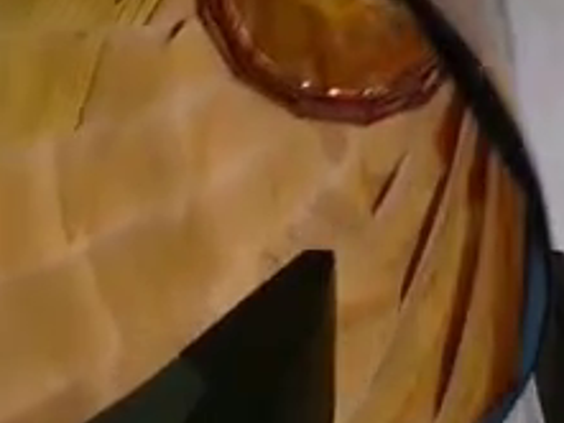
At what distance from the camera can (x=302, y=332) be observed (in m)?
0.085

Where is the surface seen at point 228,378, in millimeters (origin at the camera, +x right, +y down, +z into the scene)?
(-4, 14, 73)

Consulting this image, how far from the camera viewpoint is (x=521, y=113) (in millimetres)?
188

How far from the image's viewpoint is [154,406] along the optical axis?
0.068 m

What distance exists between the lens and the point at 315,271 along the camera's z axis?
9.9 cm

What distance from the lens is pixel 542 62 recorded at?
7.13 inches

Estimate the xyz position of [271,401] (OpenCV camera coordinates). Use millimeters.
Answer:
(-1, 16, 72)

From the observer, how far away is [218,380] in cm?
7.2

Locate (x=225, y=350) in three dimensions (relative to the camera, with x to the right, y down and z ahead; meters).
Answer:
(-0.005, 0.013, 0.078)

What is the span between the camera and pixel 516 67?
183 mm

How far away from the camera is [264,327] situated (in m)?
0.083

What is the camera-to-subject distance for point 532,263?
10.3 centimetres
